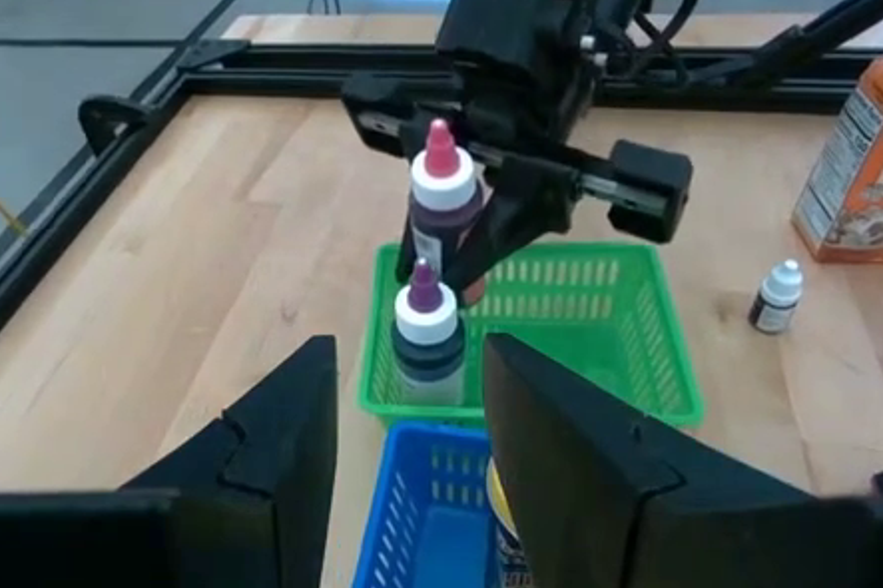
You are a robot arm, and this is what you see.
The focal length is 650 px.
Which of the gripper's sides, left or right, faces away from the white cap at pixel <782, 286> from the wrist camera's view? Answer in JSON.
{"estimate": "left"}
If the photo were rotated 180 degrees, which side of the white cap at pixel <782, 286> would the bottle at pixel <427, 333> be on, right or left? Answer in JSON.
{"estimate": "right"}
